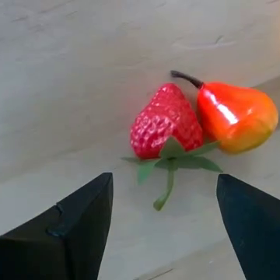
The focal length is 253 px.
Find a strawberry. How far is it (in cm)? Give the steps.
Location: (161, 123)
Opposite edges: (130, 136), (192, 111)
Apparent size = √((192 − 130)² + (136 − 111)²) = 67 px
True size ≈ 2.8 cm
Distance from the camera = focal length × true size / apparent size = 253 × 2.8 / 67 = 10.6 cm
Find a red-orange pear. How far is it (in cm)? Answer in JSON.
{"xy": [238, 117], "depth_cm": 10.3}
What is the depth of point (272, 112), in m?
0.104
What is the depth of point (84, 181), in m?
0.127
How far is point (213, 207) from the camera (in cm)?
14.4
